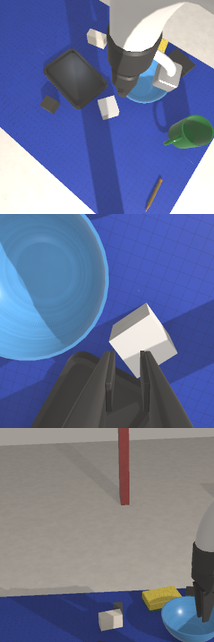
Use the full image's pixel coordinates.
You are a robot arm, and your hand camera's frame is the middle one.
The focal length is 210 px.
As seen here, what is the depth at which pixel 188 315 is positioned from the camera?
244 millimetres

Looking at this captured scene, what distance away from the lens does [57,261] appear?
238mm

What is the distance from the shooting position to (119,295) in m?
0.25

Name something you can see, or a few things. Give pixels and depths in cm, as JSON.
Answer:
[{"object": "bowl", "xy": [17, 268], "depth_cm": 24.6}, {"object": "block", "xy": [141, 337], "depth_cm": 20.7}, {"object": "tray", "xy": [118, 422], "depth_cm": 29.9}]

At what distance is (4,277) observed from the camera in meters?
0.25

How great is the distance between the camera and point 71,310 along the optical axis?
24.3cm

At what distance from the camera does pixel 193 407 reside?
28.3cm

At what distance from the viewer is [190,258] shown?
0.731 feet
